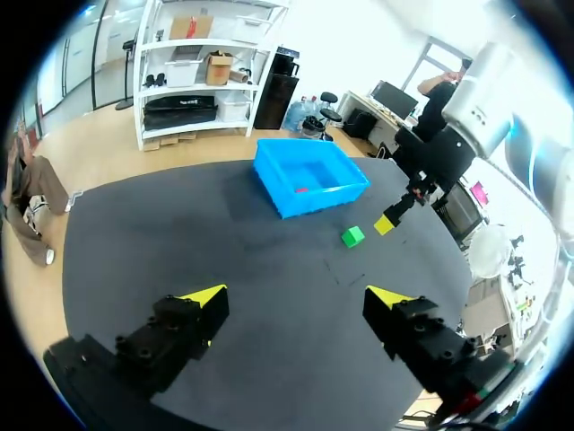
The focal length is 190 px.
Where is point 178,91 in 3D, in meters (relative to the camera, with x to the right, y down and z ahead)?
(-0.895, -0.980, 0.979)

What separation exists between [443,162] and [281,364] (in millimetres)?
336

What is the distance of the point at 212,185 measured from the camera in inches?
13.59

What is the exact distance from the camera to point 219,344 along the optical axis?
0.620 ft

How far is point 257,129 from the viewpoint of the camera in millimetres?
1901

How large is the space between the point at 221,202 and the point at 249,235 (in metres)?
0.087

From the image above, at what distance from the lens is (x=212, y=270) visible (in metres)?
0.252

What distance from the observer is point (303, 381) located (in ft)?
0.633

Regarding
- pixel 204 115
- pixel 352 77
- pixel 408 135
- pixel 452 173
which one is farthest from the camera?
pixel 352 77

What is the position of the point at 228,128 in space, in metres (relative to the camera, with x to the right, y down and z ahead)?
(-0.706, -0.954, 1.732)

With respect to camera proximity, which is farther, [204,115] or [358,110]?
[358,110]

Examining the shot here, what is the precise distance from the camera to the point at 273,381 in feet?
0.586

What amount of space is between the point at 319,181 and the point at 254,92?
1.630 m

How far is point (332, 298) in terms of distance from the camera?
0.290 metres

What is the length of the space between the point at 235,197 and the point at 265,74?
1.570m

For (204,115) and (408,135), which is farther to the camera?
(204,115)

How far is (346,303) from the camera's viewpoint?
0.293m

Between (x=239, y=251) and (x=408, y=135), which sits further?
(x=239, y=251)

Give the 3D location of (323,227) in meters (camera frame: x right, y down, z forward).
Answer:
(0.056, 0.016, 0.378)

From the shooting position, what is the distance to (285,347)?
0.216m

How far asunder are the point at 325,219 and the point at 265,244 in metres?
0.147

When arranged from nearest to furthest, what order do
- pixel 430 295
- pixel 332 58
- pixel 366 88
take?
pixel 430 295, pixel 332 58, pixel 366 88

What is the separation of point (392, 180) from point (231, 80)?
1.554m
